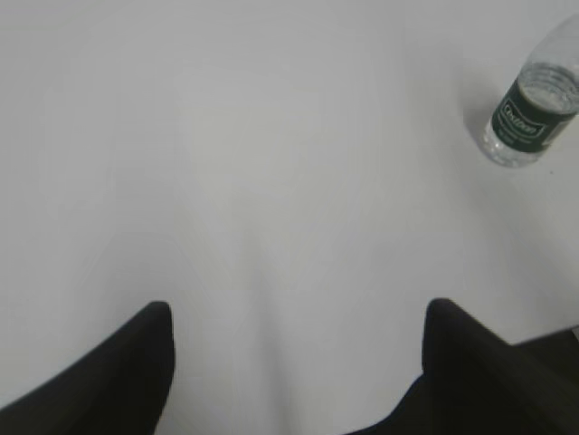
range to the surface at x=366, y=347	34 cm.
range to the surface at x=249, y=270	38 cm.
range to the surface at x=72, y=380	8 cm.
range to the surface at x=458, y=82	50 cm.
